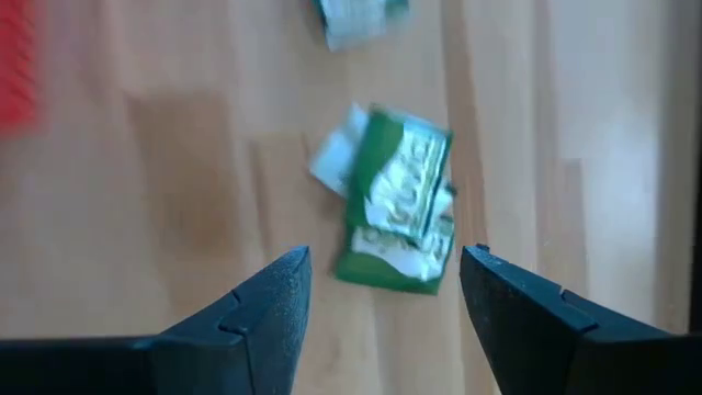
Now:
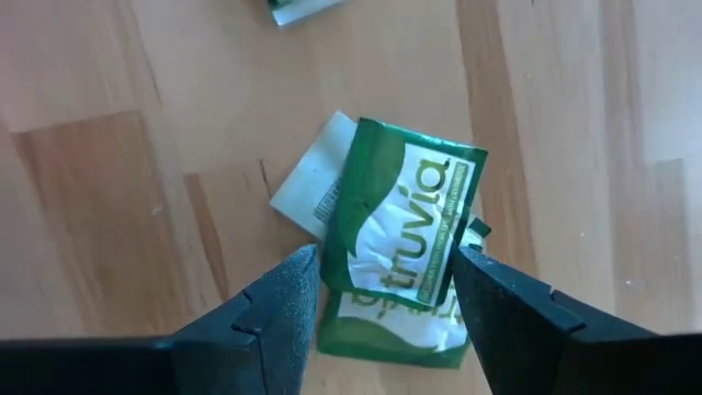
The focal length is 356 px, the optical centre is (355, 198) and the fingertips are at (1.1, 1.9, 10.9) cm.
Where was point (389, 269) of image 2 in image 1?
[392, 211]
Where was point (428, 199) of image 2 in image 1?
[418, 164]
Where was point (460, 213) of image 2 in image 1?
[437, 174]
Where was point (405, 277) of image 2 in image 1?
[402, 216]
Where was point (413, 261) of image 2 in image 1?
[408, 205]
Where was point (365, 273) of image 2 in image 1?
[376, 213]
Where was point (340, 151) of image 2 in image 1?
[356, 134]
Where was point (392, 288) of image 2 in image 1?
[393, 224]
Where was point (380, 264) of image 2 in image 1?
[386, 207]
